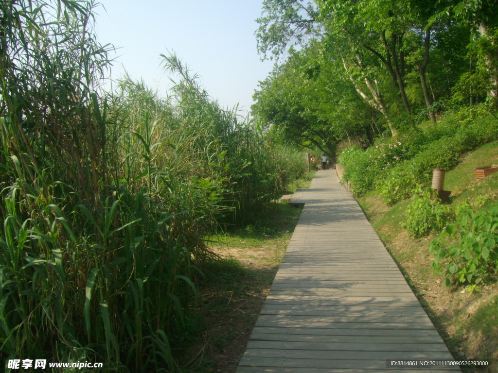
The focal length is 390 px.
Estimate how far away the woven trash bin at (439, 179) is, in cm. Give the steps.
Edge pixels: (439, 168), (437, 190)
Actual size ≈ 39.9 cm
Apparent size = √((439 − 437)² + (190 − 168)²) = 22 px
Depth = focal length × actual size / apparent size = 390 × 39.9 / 22 = 707.3 cm
